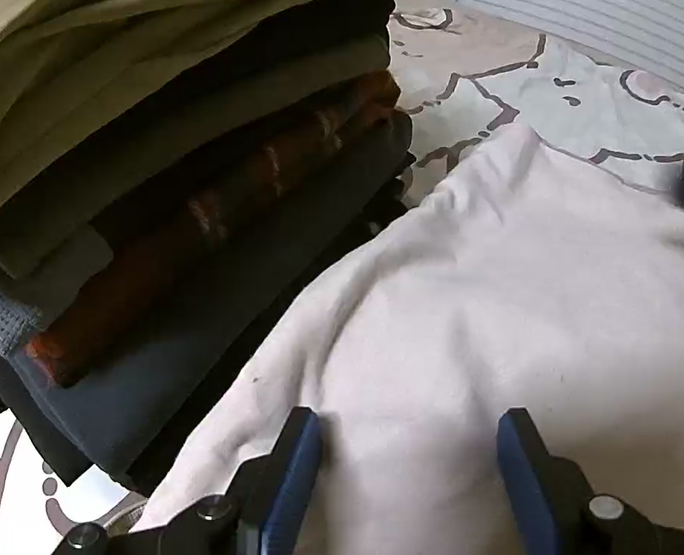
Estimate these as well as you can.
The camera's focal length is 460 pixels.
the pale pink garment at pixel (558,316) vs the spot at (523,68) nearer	The pale pink garment at pixel (558,316).
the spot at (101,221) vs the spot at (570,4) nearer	The spot at (101,221).
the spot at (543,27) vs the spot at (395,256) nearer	The spot at (395,256).
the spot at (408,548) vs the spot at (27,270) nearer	The spot at (408,548).
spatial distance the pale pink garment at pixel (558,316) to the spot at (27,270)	0.17 metres.
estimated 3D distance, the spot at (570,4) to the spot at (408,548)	0.84 metres.
